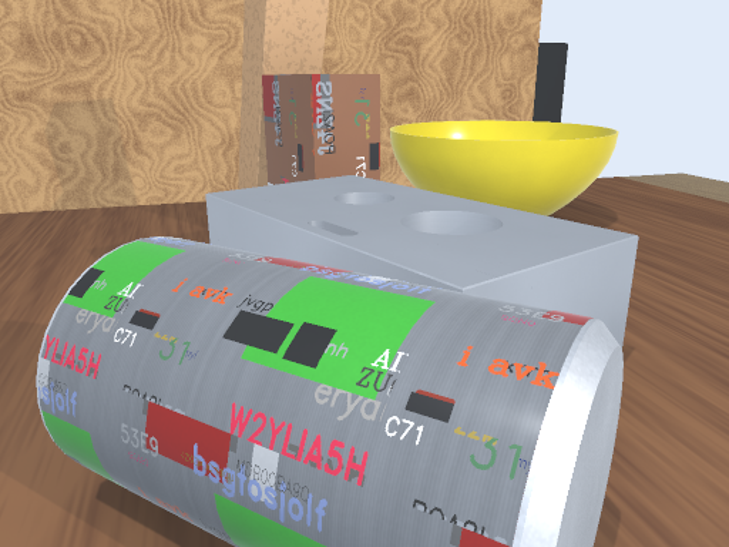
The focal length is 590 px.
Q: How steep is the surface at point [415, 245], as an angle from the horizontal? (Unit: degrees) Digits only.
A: 0
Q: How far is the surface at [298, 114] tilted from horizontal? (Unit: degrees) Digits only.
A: 90
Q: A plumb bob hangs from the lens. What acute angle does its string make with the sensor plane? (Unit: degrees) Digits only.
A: 19
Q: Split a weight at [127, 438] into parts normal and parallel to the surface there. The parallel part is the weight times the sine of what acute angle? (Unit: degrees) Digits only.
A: 84
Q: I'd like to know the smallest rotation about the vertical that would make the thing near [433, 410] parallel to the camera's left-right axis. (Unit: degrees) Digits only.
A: 32
